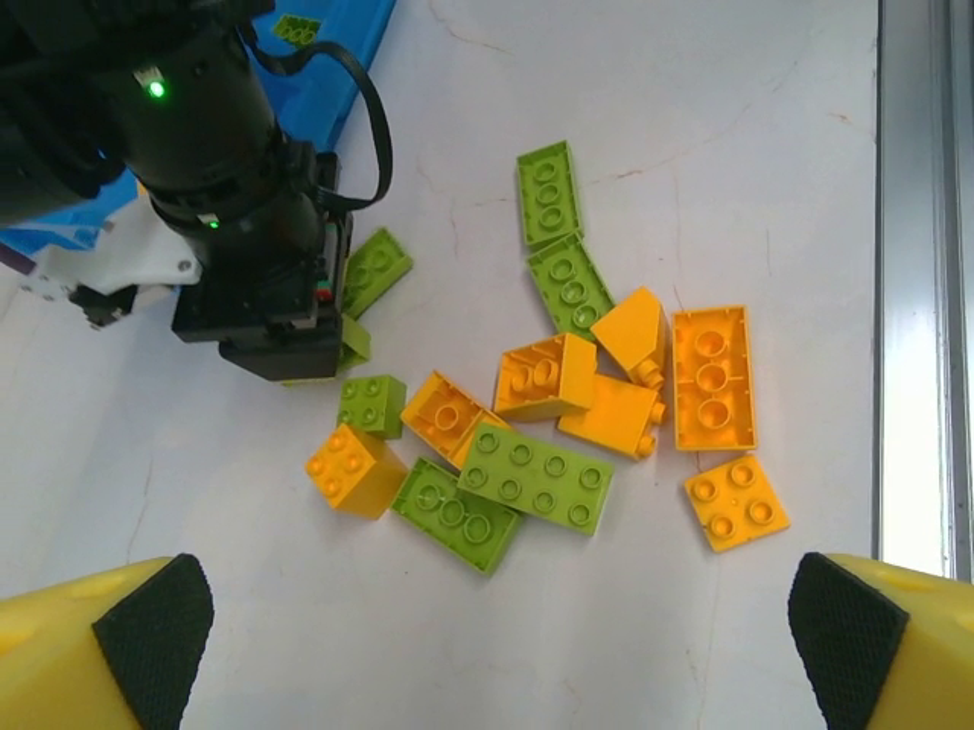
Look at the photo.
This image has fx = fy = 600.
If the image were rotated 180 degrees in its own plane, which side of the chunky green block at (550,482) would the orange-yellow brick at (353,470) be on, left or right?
Right
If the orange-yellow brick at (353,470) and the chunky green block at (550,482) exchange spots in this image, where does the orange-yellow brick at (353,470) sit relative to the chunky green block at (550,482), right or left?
Right
